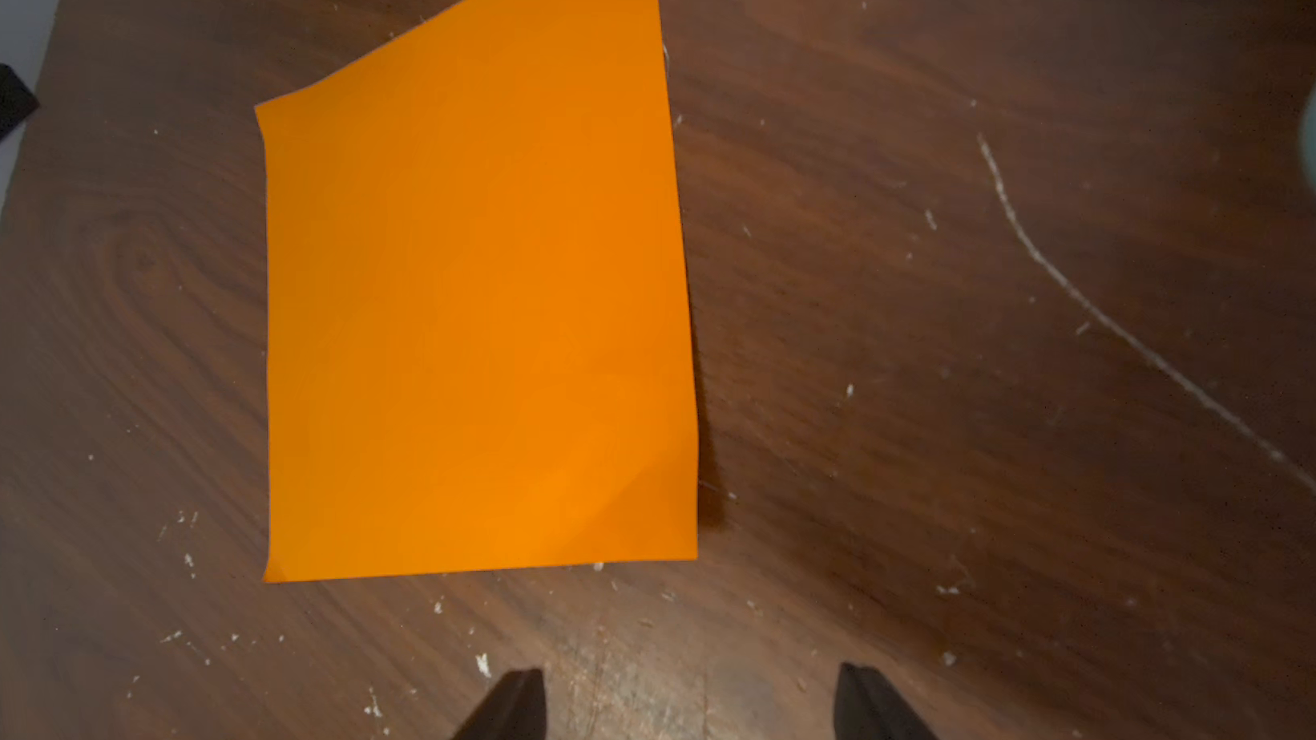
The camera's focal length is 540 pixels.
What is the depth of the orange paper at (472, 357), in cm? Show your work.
True size ≈ 19.8 cm
Endpoints: (453, 7), (484, 568)
Apparent size = √((484 − 453)² + (568 − 7)²) = 562 px
Depth = focal length × true size / apparent size = 540 × 19.8 / 562 = 19.0 cm
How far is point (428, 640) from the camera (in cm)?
18.3
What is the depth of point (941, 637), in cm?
12.5
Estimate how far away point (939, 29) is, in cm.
13.8
